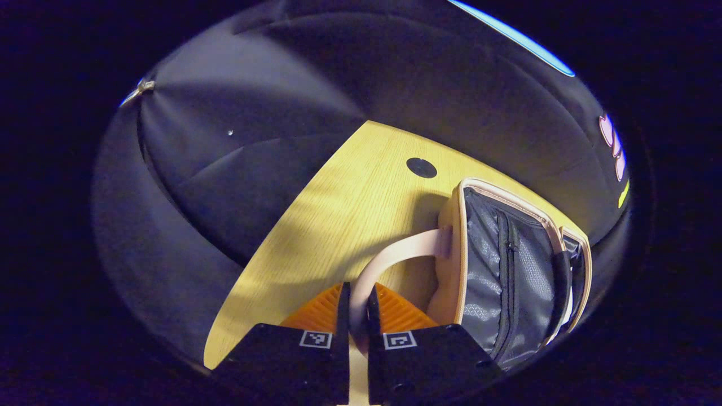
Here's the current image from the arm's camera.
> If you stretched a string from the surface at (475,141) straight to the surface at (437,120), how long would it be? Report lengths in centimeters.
About 9.7 centimeters.
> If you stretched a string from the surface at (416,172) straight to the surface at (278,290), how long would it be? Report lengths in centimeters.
About 26.4 centimeters.
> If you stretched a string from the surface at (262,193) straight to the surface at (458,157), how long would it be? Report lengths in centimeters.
About 41.7 centimeters.
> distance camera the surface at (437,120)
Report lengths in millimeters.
About 300 millimeters.
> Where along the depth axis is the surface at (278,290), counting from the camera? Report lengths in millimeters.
About 136 millimeters.
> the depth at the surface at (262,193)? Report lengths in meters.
About 0.324 meters.
